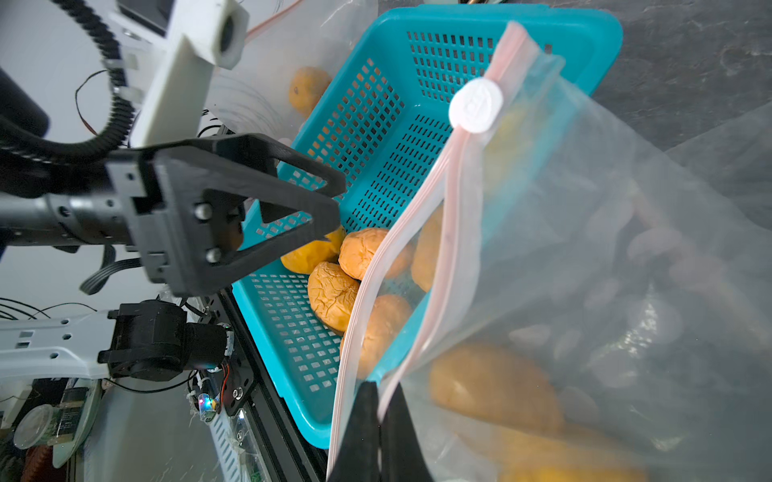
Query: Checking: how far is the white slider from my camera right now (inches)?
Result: Roughly 3.4in.
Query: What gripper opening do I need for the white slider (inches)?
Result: Roughly 0.6in.
